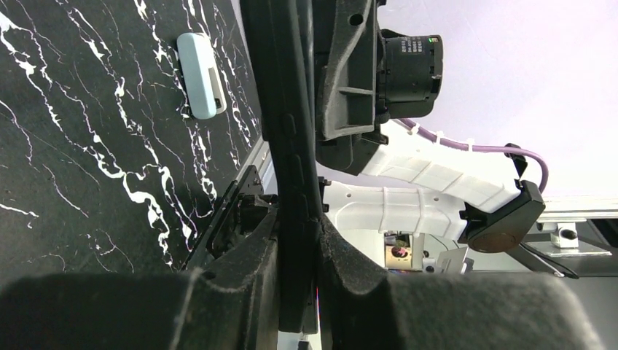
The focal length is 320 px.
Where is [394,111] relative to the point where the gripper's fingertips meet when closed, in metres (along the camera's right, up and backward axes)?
(0.089, 0.081, -0.148)

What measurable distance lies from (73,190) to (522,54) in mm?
684

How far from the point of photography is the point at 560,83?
1.870 ft

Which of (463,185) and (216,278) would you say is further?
(463,185)

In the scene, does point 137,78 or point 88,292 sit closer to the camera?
point 88,292

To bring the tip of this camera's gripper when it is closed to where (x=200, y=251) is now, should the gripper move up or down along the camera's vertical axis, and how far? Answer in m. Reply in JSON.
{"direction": "down", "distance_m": 0.078}

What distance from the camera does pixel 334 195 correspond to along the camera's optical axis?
0.459 metres

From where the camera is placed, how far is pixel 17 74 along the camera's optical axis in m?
0.215

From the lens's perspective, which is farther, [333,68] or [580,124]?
[580,124]

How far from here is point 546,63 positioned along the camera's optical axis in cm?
55.3

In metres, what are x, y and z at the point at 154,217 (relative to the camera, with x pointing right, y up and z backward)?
(-0.159, -0.042, -0.334)

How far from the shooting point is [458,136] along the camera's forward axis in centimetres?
67.2

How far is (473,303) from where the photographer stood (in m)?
0.032

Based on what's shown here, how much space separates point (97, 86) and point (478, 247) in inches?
18.85

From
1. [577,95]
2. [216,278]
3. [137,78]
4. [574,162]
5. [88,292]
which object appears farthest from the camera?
[574,162]

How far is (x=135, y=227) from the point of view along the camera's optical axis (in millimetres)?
308

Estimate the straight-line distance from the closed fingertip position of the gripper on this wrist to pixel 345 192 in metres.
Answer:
0.318

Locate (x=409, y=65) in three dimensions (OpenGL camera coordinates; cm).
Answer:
(8.8, 9.4, -26.0)

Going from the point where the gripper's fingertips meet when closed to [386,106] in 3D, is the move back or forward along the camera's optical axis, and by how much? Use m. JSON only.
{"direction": "forward", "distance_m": 0.141}

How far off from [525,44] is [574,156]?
11.41 inches

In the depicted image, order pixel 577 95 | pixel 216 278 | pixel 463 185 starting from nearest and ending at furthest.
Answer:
pixel 216 278
pixel 463 185
pixel 577 95

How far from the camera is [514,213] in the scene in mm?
364

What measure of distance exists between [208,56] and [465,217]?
39.5 centimetres

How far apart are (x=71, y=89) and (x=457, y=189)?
401 millimetres

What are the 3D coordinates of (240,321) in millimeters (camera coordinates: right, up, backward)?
(-10, -23, -51)

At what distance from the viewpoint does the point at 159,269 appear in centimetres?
33.5

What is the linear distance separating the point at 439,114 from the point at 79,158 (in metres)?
0.619
